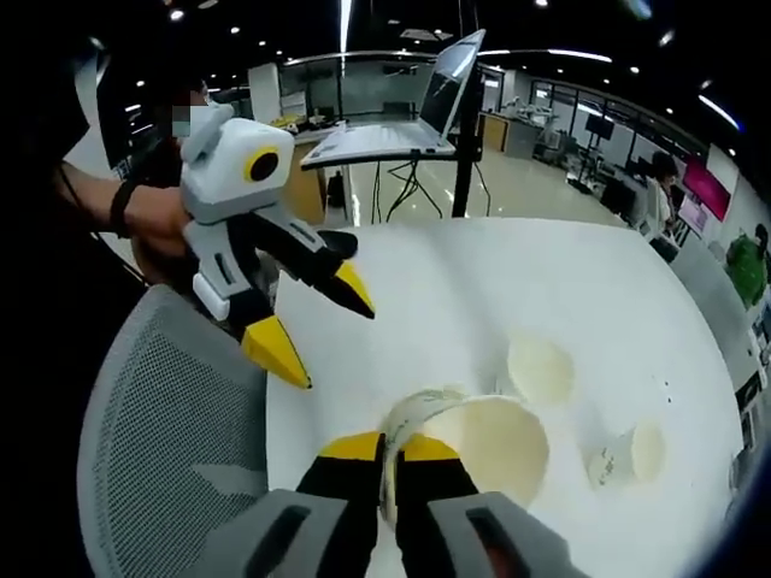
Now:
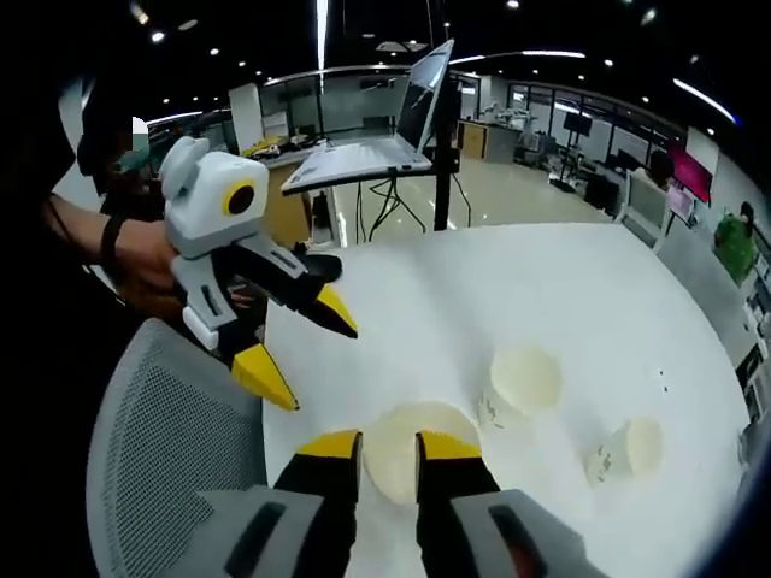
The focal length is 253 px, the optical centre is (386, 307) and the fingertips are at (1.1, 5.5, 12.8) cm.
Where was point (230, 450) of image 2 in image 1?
[230, 425]
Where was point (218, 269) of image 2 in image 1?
[234, 238]
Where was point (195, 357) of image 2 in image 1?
[201, 328]
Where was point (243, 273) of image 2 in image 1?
[260, 244]
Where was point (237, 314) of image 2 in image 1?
[252, 284]
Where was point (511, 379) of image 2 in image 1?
[525, 372]
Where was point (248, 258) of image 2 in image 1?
[266, 228]
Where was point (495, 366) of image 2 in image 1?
[511, 357]
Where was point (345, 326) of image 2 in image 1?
[362, 305]
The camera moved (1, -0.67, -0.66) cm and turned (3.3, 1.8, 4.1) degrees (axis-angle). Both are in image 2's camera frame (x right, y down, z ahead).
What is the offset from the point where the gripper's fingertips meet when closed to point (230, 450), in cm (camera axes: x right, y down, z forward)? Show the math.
Match in image 1: (230, 425)
Lens distortion: too large to triangulate
Depth by eye ≈ 20.3 cm
Right of the camera ≈ -17.0 cm
Down from the camera ≈ 15.7 cm
Offset = (right, down, depth) - fingertips = (-17.0, 15.7, 20.3) - (1.1, 5.5, 12.8) = (-18.1, 10.2, 7.5) cm
Is that point where the fingertips would close? no
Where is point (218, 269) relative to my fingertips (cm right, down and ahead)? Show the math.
Match in image 1: (234, 238)
Lens distortion: too large to triangulate
Depth by eye ≈ 15.9 cm
Right of the camera ≈ -12.7 cm
Down from the camera ≈ -2.9 cm
Offset = (right, down, depth) - fingertips = (-12.7, -2.9, 15.9) - (1.1, 5.5, 12.8) = (-13.8, -8.4, 3.1) cm
Is that point where the fingertips would close? no
